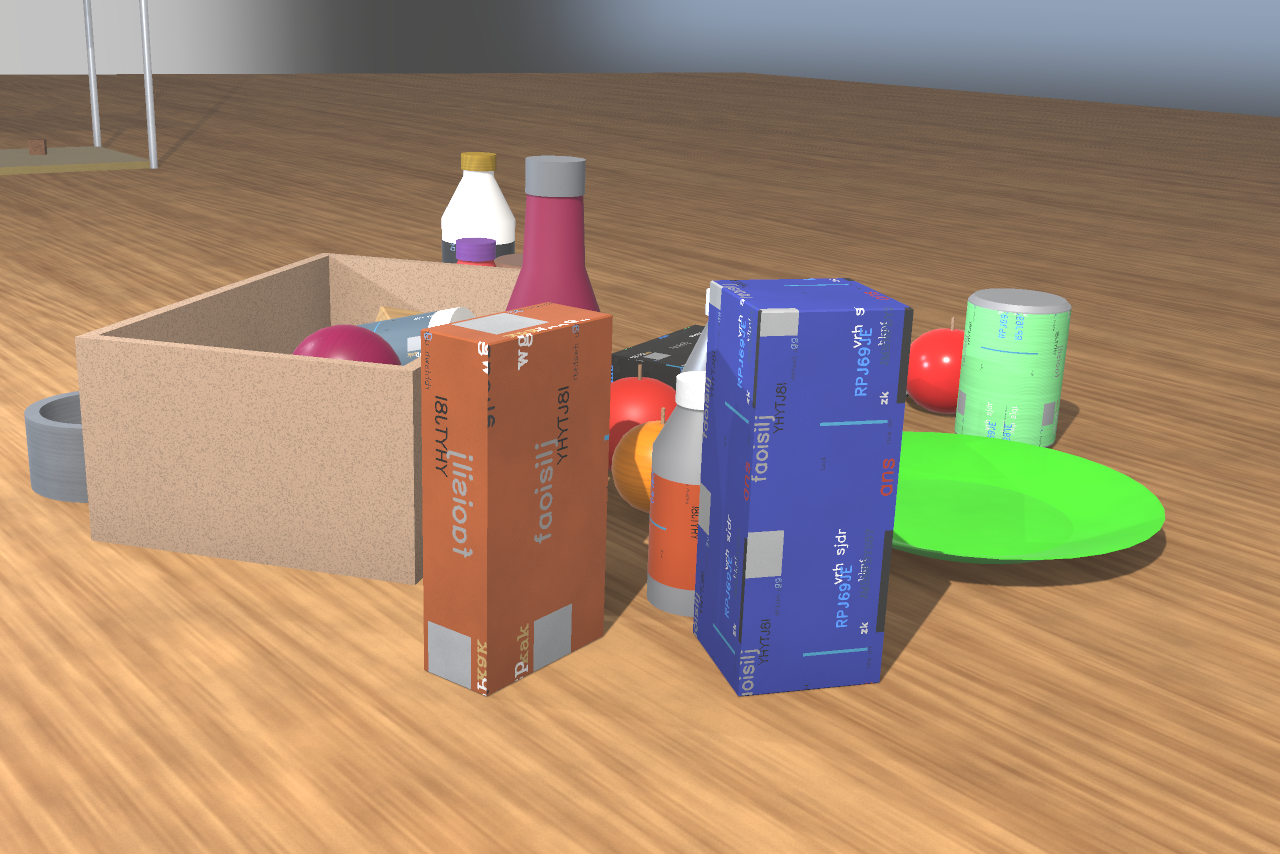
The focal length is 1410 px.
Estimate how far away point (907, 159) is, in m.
3.110
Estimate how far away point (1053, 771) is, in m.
0.599
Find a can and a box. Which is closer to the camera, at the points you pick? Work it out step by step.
Can: pixel (1013, 365), depth: about 101.4 cm
Box: pixel (514, 490), depth: about 63.1 cm
Depths: 63.1 < 101.4
Answer: box
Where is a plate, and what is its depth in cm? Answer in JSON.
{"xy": [1013, 502], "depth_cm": 91.8}
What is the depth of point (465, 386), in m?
0.611
